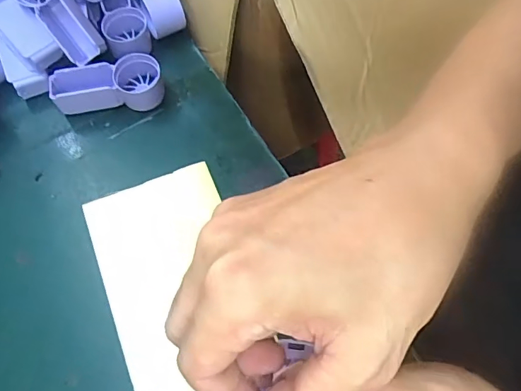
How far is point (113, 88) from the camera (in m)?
0.38
